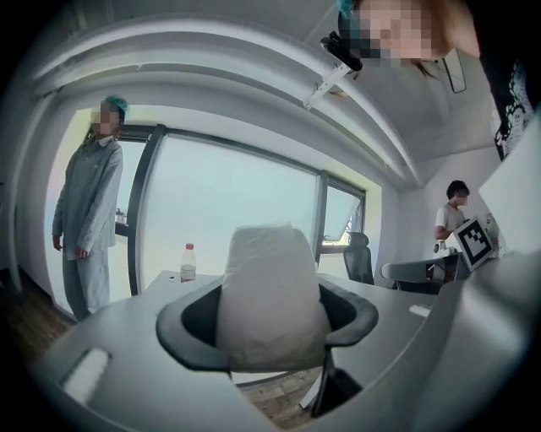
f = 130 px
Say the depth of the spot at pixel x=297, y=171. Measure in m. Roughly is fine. approx. 1.34 metres
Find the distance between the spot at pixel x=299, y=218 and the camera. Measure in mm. approx. 1337 millimetres
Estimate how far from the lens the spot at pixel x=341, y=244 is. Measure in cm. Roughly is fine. approx. 185 centimetres
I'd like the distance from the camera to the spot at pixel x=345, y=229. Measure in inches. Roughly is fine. approx. 72 inches
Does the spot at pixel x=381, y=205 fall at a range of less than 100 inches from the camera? yes
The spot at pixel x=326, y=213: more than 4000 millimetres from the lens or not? no
